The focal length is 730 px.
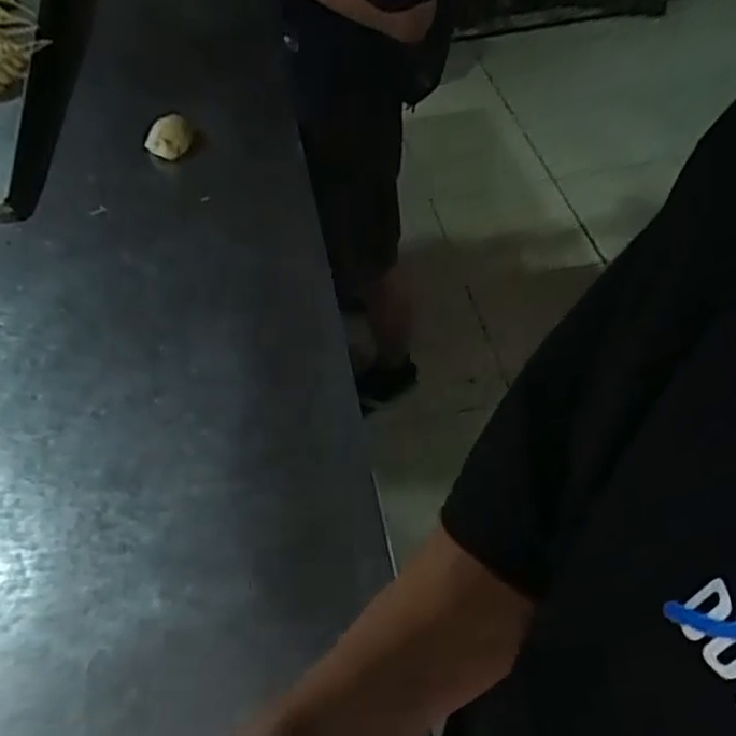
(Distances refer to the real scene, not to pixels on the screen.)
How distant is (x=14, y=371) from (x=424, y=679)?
63.1 cm

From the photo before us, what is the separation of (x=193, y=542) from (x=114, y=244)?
44.2cm

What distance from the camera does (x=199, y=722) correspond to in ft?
1.860

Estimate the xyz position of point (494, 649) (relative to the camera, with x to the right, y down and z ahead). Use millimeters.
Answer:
(62, 137, 355)

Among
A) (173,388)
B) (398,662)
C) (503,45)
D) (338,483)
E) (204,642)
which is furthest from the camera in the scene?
(503,45)

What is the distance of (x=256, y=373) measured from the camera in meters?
0.806

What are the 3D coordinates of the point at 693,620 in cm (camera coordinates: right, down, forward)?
(11.5, 8.9, 25.8)

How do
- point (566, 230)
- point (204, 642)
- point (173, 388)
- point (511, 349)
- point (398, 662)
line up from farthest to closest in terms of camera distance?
point (566, 230), point (511, 349), point (173, 388), point (204, 642), point (398, 662)

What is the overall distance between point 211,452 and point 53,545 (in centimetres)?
16.4

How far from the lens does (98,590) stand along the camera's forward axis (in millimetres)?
636

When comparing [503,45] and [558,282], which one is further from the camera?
[503,45]

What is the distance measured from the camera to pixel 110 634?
1.996ft

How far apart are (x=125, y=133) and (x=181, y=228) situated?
0.602ft

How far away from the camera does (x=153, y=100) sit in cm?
102.1

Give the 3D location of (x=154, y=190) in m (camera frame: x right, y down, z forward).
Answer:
(-0.286, -0.237, 0.974)

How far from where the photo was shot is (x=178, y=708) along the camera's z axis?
1.874ft

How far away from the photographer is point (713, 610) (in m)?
0.248

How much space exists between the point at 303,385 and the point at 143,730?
0.388 meters

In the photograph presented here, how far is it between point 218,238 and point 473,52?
6.101ft

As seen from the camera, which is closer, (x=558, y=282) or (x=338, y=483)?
(x=338, y=483)

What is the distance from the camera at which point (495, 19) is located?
2.607 m

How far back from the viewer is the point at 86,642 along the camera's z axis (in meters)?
0.605

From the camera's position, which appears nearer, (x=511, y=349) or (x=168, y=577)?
(x=168, y=577)
